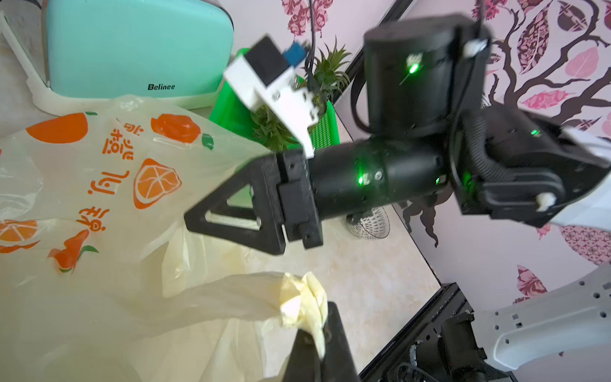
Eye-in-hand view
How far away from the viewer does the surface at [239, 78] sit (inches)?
The surface at [239, 78] sits about 7.2 in away.
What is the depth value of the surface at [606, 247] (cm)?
Depth: 48.7 cm.
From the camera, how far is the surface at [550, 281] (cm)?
55.6 cm.
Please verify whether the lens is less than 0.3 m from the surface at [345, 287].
No.
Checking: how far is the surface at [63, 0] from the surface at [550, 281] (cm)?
roughly 95.8 cm
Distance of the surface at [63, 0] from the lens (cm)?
Roughly 26.5 cm.
